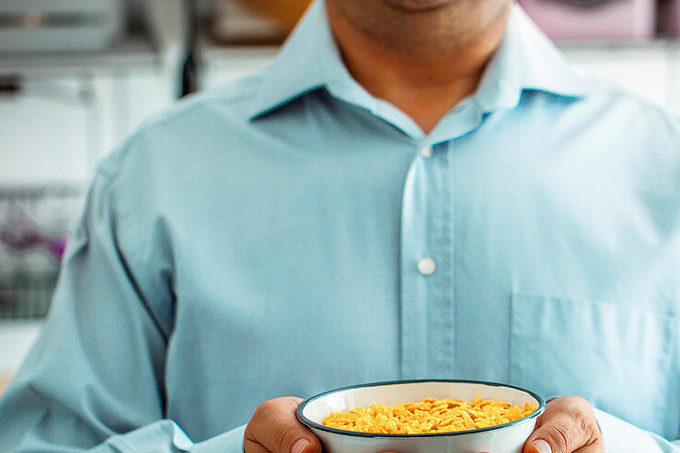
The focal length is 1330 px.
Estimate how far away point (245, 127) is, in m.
1.111
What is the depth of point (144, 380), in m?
1.076
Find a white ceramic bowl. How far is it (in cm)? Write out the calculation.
Position in the image: (430, 446)
Edges: (299, 419), (532, 429)
Size in pixels = √((532 − 299)² + (429 − 419)²) = 233 px
Physical size ≈ 14.0 cm
Distance from the camera = focal length × physical size ÷ size in pixels = 1330 × 14.0 ÷ 233 = 79.9 cm
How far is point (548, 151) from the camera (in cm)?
110.0
